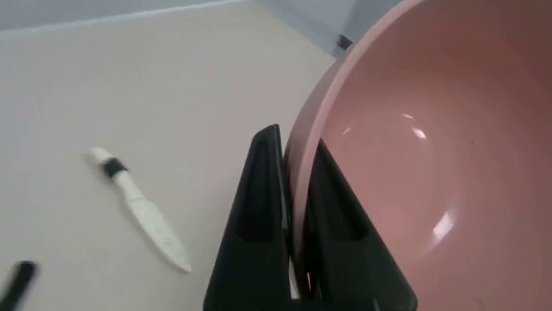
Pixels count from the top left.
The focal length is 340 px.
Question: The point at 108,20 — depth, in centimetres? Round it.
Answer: Roughly 65 cm from the viewpoint.

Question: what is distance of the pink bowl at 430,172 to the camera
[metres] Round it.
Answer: Roughly 0.16 m.

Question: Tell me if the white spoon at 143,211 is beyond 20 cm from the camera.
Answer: Yes.

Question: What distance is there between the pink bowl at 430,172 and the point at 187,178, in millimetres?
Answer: Best guess: 338 mm.

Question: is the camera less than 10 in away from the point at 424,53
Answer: Yes.

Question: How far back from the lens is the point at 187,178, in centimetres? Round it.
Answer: I'd say 44 cm.

